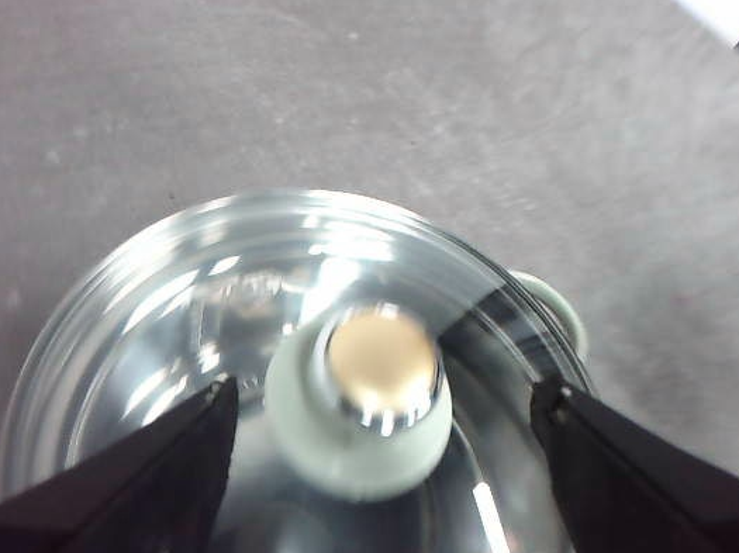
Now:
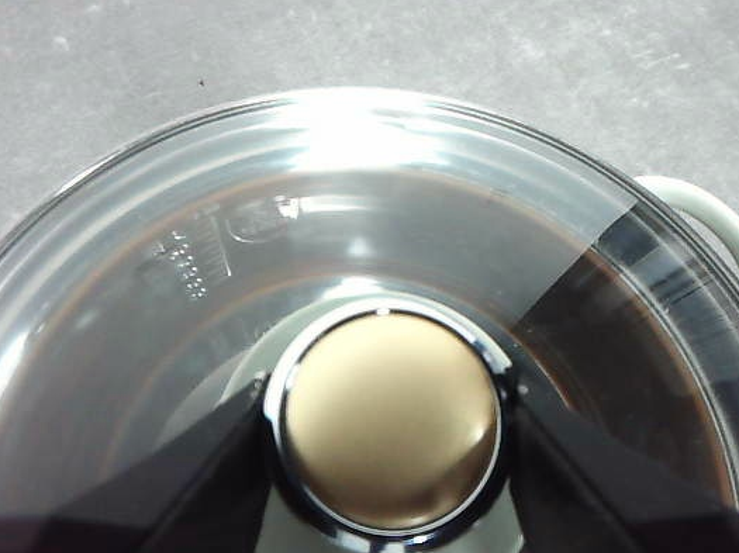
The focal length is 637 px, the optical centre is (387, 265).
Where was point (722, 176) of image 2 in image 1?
[559, 284]
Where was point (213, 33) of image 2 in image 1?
[181, 159]
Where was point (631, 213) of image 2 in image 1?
[501, 289]
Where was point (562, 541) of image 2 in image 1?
on the gripper
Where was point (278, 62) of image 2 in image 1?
[233, 184]
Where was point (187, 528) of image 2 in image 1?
on the gripper
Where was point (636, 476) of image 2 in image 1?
on the gripper
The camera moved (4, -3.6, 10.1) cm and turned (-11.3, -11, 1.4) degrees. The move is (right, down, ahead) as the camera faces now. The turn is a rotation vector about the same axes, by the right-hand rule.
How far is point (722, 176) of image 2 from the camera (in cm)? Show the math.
In image 1: (559, 284)
Lens distortion: small
Without the rotation = (559, 284) rotated by (11.3, 11, -1.4) degrees = (702, 147)
Parallax in y = 147 - 176 = -29 px
Pixels from centre = 147 - 265 = -118 px
Depth = (focal length · move down - pixels from centre · move ahead) / parallax = (637 · (-3.6) - (-118) · 10.1) / (-29) = (-2293.2 - (-1191.8)) / (-29) = -1101.4 / (-29) = 38.0 cm
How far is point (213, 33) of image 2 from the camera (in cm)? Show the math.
In image 1: (181, 159)
Lens distortion: small
Without the rotation = (181, 159) rotated by (11.3, 11, -1.4) degrees = (299, 35)
Parallax in x = 299 - 213 = 86 px
Pixels from centre = 299 - 387 = -88 px
Depth = (focal length · move right - pixels from centre · move ahead) / parallax = (637 · 4 - (-88) · 10.1) / 86 = (2548 - (-888.8)) / 86 = 3436.8 / 86 = 40.0 cm
